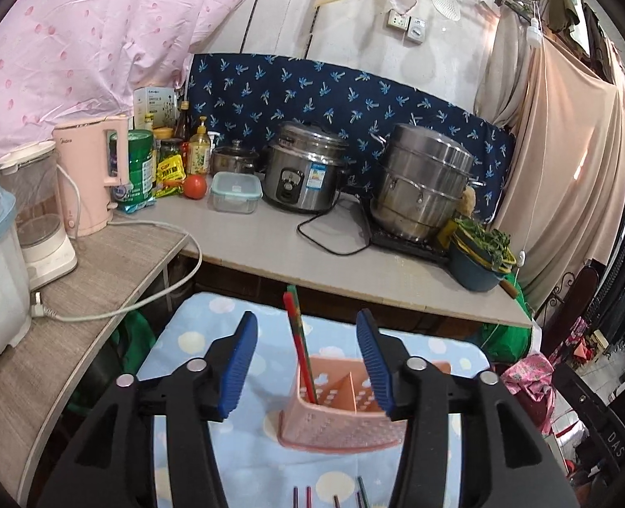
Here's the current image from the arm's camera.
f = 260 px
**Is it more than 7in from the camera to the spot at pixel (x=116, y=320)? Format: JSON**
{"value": true}

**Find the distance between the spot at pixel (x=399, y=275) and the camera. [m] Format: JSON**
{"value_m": 0.633}

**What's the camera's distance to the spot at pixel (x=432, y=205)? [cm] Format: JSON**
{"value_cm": 63.7}

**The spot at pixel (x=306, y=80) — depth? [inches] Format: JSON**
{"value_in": 31.2}

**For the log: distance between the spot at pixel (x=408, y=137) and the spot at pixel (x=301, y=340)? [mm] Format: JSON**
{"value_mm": 615}

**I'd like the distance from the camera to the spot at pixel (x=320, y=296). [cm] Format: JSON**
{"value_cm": 57.5}

